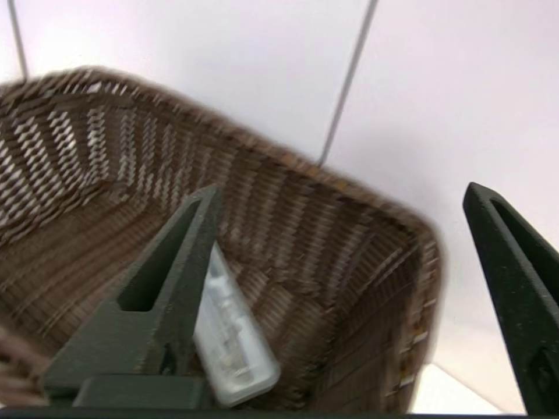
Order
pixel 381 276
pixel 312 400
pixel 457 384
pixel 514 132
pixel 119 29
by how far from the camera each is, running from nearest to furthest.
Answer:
1. pixel 514 132
2. pixel 312 400
3. pixel 381 276
4. pixel 457 384
5. pixel 119 29

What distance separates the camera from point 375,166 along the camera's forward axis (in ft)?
0.77

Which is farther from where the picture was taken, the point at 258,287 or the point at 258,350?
the point at 258,287

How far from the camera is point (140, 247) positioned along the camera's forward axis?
29.6cm

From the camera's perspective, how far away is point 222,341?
0.23 meters

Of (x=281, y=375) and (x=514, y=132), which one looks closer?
(x=514, y=132)

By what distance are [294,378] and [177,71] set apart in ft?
0.79

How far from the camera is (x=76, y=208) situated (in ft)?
1.04

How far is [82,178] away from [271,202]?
161 mm

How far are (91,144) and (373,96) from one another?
0.23 meters

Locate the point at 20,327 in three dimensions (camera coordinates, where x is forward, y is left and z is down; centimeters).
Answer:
(23.5, 15.3, 7.1)

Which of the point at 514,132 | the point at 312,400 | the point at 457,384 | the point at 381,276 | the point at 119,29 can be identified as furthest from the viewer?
the point at 119,29

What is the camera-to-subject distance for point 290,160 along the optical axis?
25.6 cm

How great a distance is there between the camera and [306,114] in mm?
248

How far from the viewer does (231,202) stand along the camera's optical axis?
28.7 centimetres

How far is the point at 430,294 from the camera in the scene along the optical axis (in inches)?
7.41

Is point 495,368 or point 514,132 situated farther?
point 495,368

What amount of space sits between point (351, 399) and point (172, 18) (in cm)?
27.6

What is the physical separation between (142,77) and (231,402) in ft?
0.87

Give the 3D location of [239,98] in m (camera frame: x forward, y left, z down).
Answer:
(0.276, 0.029, -0.080)

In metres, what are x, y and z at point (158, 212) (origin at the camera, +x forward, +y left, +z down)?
(0.325, 0.101, 0.002)

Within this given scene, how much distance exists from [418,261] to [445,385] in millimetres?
124

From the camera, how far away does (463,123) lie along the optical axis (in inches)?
7.58
